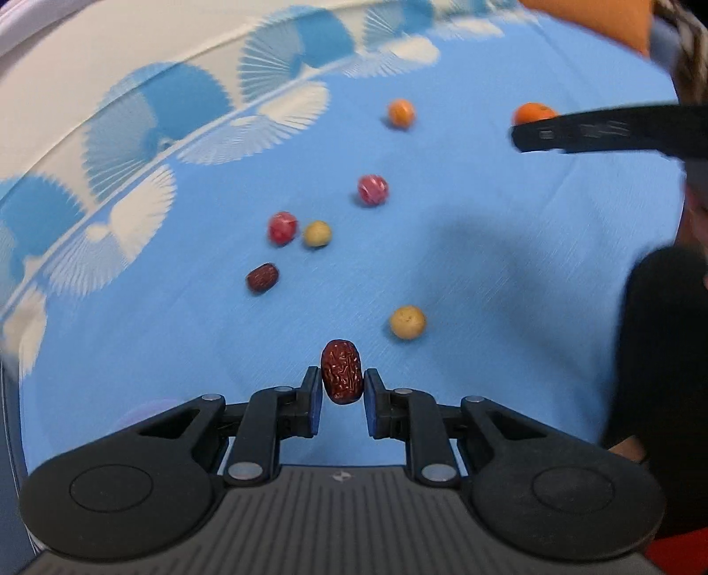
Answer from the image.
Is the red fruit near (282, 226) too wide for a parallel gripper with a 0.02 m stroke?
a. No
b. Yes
b
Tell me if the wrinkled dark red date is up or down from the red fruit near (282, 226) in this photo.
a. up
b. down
b
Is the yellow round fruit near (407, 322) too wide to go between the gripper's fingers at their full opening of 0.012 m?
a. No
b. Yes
b
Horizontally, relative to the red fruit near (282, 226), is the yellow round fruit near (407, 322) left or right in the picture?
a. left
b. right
b
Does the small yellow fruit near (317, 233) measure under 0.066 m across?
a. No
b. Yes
b
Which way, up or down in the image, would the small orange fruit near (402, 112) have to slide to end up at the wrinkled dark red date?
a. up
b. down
b
